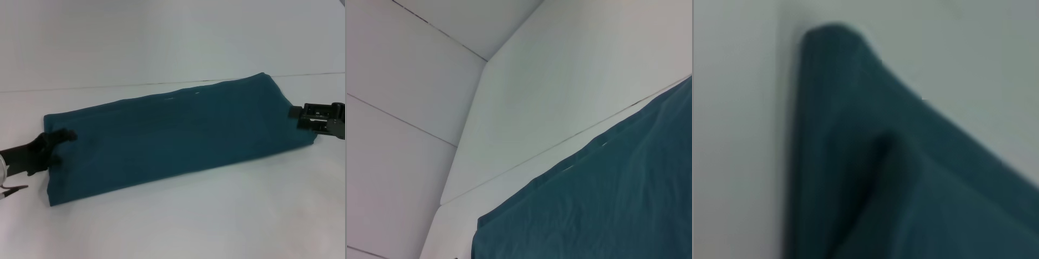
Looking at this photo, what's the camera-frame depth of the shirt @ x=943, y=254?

25.7 cm

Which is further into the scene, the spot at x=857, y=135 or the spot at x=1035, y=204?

the spot at x=1035, y=204

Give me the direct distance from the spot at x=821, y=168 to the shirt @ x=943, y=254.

6.3 cm

